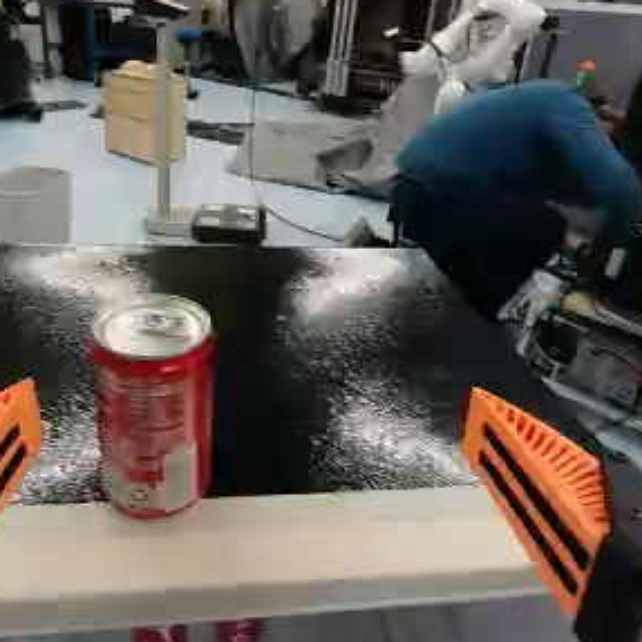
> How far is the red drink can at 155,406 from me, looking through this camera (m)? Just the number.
0.26
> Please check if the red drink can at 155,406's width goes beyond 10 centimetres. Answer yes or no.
no
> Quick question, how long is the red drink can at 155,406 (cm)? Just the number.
12
